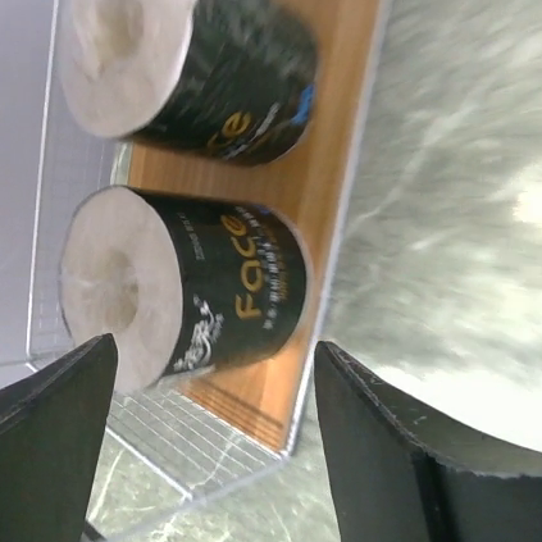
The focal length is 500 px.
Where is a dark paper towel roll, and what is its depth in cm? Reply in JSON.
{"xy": [186, 65], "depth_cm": 21.0}
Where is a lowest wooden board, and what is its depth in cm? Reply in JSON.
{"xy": [254, 396], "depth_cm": 32.5}
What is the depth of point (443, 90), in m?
0.248
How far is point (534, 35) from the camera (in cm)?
22.1
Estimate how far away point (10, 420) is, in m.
0.085
